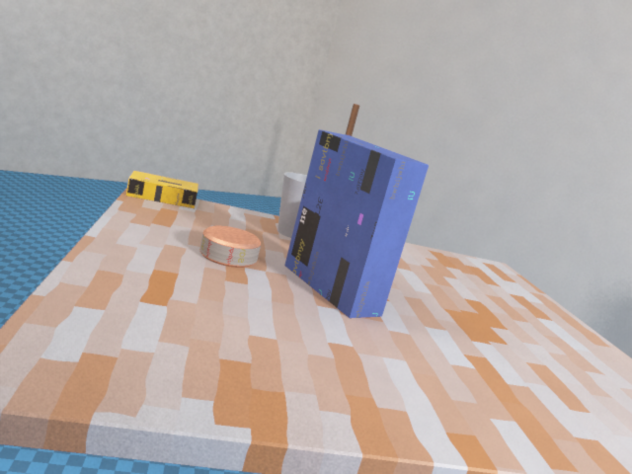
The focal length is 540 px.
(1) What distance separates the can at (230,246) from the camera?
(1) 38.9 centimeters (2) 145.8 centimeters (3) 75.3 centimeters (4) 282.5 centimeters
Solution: 3
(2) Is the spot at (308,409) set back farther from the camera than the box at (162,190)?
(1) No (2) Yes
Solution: 1
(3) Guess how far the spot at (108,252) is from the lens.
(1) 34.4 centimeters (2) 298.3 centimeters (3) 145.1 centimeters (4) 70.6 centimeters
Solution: 4
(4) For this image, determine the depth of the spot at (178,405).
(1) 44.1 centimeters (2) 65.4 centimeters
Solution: 1
